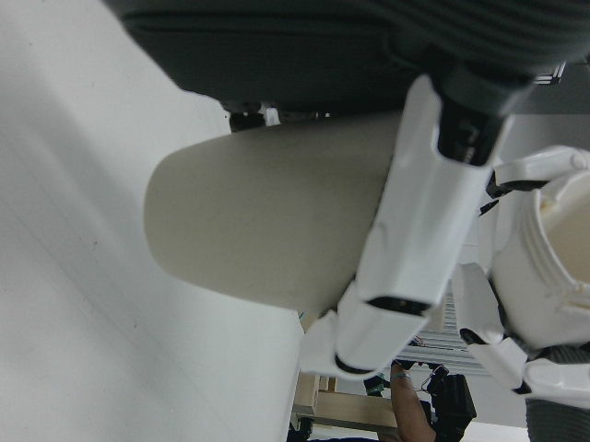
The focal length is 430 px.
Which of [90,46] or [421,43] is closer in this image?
[421,43]

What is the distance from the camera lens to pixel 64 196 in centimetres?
28.8

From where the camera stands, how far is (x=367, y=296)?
92 mm

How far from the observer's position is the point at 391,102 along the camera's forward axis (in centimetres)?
9.5

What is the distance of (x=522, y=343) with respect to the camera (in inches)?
9.02

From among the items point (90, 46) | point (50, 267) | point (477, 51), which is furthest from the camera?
point (90, 46)

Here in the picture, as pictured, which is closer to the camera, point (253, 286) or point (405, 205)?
point (405, 205)

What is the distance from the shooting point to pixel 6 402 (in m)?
0.250

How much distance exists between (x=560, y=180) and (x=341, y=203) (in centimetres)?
16.2

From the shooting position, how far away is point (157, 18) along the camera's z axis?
2.92 inches

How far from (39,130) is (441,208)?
0.268 meters

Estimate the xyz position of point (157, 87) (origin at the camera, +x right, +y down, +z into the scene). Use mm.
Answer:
(-129, -122, 393)

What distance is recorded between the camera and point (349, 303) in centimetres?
9.9

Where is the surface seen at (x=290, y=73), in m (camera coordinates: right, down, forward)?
(-0.001, -0.029, 0.085)

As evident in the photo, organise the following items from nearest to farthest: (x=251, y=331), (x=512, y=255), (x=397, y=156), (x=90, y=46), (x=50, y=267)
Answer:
(x=397, y=156), (x=512, y=255), (x=50, y=267), (x=90, y=46), (x=251, y=331)

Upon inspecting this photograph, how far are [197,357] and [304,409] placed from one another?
83.1 cm

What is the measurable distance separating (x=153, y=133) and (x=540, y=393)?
0.352 meters

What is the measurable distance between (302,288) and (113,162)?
0.893 feet

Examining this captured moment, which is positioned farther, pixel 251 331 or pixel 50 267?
pixel 251 331

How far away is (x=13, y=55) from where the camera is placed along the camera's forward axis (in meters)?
0.243

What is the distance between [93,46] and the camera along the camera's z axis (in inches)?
12.13

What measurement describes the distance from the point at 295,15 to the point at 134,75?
0.331 meters

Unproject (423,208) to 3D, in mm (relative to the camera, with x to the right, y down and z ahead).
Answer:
(23, -2, 79)
